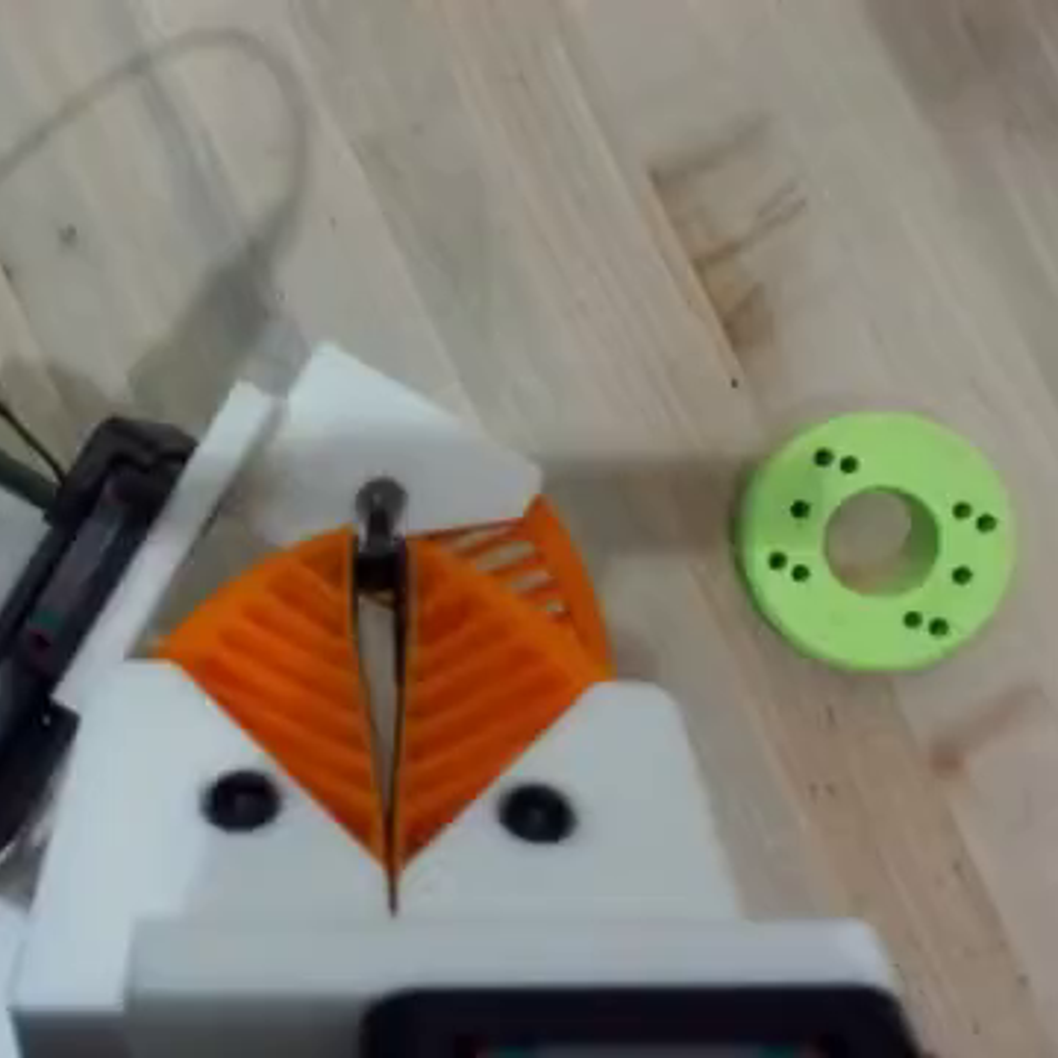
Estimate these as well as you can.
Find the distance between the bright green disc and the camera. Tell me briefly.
Roughly 36.3 cm.
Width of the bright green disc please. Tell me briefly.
8.9 cm or so.
